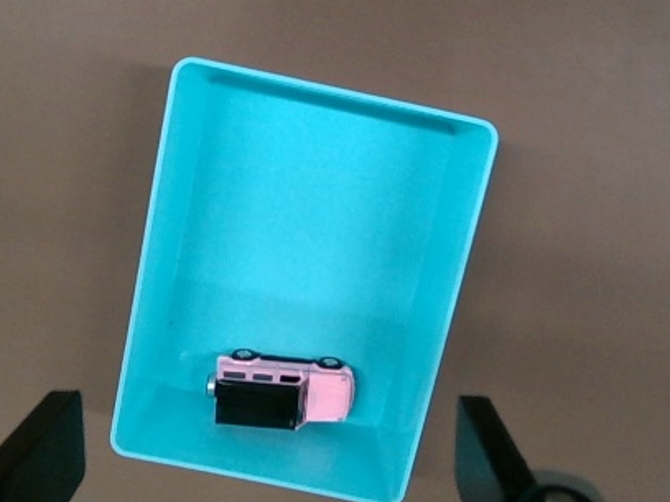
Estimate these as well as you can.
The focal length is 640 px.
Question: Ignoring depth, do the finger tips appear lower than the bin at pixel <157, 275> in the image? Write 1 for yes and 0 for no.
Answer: 1

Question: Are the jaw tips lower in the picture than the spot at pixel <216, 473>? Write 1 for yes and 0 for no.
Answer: 0

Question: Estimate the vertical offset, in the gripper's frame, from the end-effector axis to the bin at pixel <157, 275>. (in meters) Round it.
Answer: down: 0.06 m

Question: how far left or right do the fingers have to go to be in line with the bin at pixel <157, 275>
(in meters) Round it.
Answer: left: 0.12 m

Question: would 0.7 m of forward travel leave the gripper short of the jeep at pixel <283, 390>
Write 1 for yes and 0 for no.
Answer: 0

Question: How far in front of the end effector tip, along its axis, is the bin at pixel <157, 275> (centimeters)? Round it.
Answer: around 36 cm

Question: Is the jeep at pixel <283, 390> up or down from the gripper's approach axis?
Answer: down

